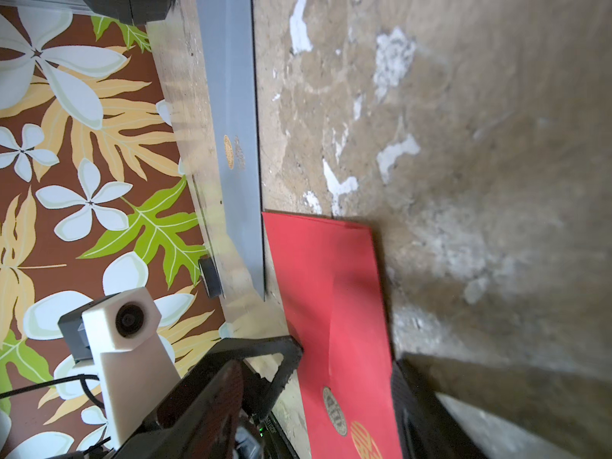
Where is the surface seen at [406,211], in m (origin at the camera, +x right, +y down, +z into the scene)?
(0.030, -0.005, 0.075)

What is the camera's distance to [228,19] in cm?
14.9

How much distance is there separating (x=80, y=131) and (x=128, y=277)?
0.287m

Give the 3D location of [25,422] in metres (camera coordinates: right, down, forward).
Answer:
(-0.491, 0.314, 0.471)

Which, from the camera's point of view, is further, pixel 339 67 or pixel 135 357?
pixel 135 357

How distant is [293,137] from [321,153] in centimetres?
2.4

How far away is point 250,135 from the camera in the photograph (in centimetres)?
16.2

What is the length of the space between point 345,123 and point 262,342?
0.155m

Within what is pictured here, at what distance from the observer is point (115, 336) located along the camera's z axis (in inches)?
6.45

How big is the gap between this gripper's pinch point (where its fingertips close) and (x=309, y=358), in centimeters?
8.0

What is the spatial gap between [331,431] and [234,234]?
0.603 feet

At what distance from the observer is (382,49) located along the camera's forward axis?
6.8 centimetres

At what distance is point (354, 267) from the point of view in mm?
98

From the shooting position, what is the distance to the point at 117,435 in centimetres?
15.9

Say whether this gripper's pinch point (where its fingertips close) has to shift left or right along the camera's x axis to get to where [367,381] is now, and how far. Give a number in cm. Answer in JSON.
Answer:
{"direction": "right", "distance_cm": 2.2}

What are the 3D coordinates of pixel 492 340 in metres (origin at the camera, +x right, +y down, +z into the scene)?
(0.046, 0.025, 0.062)

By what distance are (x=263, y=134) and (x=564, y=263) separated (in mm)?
139

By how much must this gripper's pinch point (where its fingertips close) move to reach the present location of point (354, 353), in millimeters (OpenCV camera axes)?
(17, 1, 19)

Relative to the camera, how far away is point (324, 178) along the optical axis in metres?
0.107

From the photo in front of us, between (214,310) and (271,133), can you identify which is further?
(214,310)

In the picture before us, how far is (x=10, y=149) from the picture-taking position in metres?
0.481

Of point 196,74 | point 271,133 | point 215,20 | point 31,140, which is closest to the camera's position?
point 271,133

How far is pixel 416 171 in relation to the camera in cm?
6.8

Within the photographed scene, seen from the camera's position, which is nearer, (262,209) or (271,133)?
(271,133)

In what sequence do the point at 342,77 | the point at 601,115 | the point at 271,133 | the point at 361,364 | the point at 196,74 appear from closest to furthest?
the point at 601,115 → the point at 342,77 → the point at 361,364 → the point at 271,133 → the point at 196,74

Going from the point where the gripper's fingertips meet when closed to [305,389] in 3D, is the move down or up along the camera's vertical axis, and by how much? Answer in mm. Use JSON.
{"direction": "down", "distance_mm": 61}
